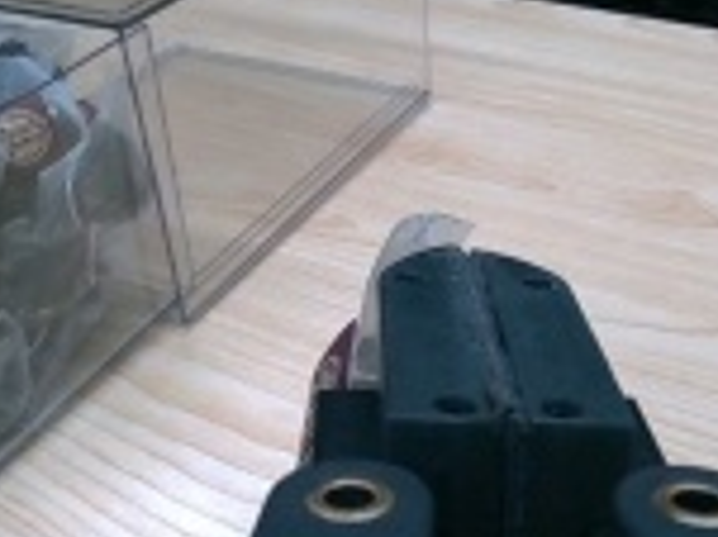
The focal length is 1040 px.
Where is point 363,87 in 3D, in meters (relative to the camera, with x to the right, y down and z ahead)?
(0.002, -0.073, 0.420)

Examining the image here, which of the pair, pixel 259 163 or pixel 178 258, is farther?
pixel 259 163

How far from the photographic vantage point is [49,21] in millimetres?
305

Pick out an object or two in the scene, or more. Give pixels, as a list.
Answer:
- small tea bag [420,239]

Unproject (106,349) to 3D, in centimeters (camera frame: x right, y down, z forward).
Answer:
(-8.0, 2.6, 32.9)

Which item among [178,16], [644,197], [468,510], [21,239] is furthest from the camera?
[644,197]

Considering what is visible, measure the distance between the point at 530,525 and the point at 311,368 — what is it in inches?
9.93

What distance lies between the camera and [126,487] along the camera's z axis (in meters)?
0.295

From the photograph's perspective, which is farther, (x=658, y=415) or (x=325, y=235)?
(x=325, y=235)

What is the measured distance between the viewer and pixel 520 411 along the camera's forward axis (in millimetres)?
84

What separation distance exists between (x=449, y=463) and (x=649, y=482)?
0.052 ft

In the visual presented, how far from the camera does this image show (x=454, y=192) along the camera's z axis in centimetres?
41.4

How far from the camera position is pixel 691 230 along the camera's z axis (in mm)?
382

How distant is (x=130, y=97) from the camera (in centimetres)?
30.4

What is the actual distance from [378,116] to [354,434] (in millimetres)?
354

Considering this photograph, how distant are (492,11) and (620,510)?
1.695 ft

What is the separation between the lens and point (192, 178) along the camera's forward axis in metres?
0.338

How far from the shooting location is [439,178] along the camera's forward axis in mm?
424
